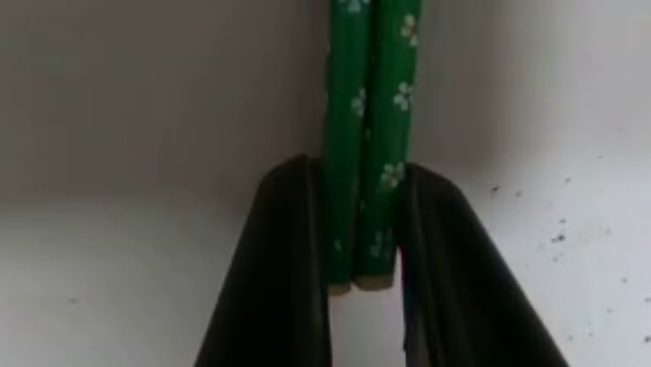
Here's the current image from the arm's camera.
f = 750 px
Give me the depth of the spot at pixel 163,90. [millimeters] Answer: 125 millimeters.
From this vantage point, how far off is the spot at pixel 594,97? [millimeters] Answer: 133 millimeters.
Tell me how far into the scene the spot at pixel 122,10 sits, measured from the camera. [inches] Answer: 4.7 inches.
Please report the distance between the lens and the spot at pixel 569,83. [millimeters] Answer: 131 millimeters.
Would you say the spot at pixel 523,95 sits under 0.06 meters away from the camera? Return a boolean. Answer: False
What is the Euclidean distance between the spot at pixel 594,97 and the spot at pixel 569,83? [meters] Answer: 0.006 meters.
